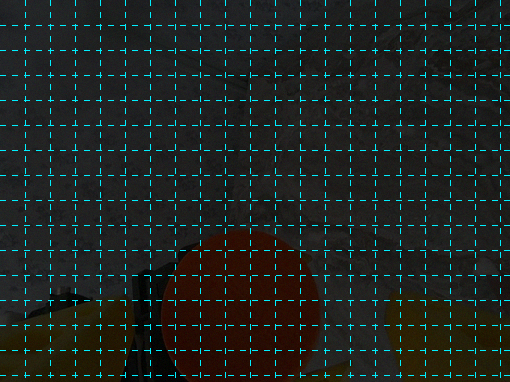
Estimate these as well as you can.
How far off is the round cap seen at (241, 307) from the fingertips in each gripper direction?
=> 0.5 cm to the left, 0.5 cm up, 0.4 cm back.
